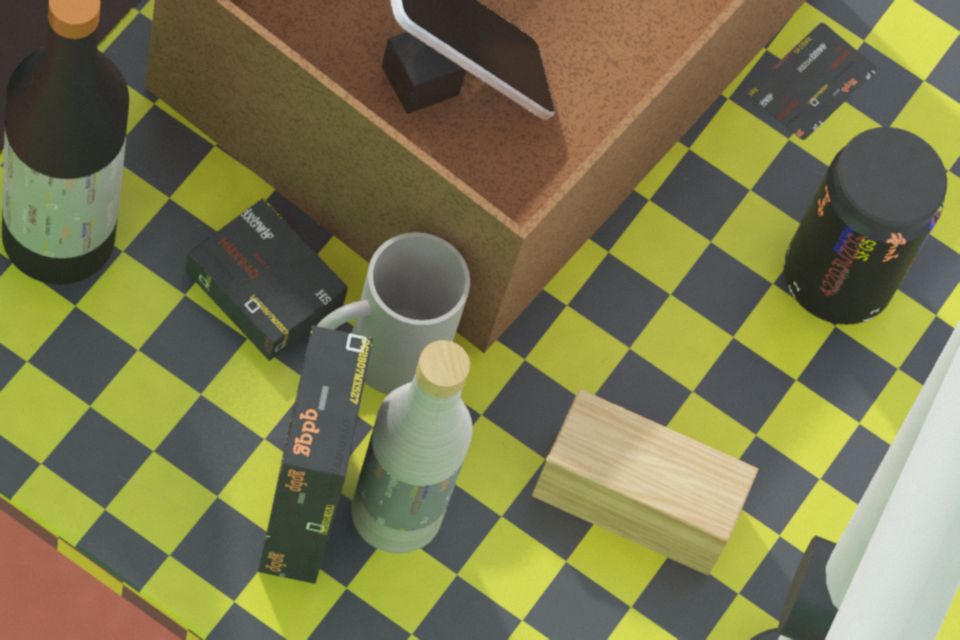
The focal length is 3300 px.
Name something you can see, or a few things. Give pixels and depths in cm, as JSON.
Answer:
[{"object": "cube", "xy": [420, 73], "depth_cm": 225.3}, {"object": "box", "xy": [315, 454], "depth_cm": 197.2}]

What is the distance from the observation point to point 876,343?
226.4 centimetres

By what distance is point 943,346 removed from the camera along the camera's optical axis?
2.271m

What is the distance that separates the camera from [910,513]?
63.74 inches

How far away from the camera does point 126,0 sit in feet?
10.621

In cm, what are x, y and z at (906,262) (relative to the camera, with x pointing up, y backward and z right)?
(3.8, -219.0, 28.3)

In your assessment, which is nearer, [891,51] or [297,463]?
[297,463]

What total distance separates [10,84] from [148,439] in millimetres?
263

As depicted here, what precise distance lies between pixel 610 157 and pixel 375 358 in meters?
0.202

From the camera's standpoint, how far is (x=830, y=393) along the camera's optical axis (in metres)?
2.242

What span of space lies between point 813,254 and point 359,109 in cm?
33.5

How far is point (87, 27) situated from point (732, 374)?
54.1 cm

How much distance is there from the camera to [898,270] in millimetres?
2196

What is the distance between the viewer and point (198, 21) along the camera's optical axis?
2.145 m

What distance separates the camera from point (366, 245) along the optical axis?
7.274 feet

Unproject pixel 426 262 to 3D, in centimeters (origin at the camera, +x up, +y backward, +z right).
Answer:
(3.8, -215.3, -3.5)

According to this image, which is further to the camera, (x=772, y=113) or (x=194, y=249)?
(x=772, y=113)

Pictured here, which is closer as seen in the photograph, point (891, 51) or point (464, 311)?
point (464, 311)
